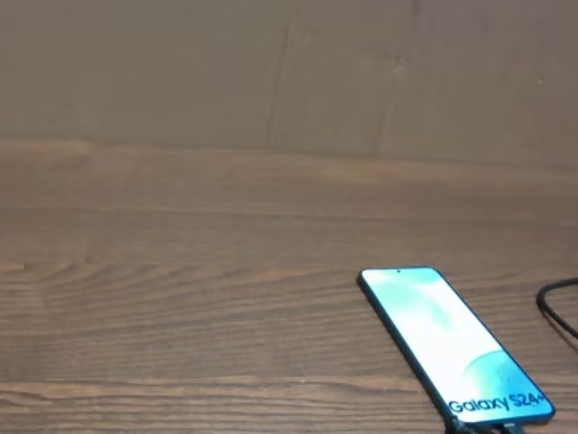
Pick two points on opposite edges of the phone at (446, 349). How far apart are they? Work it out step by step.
Physical size ≈ 15.6 cm
Endpoints: (377, 268), (509, 422)
Apparent size = sqrt((509 - 377)^2 + (422 - 268)^2) = 203 px
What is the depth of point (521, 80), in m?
0.613
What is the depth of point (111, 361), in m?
0.317
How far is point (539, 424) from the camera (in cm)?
31.1
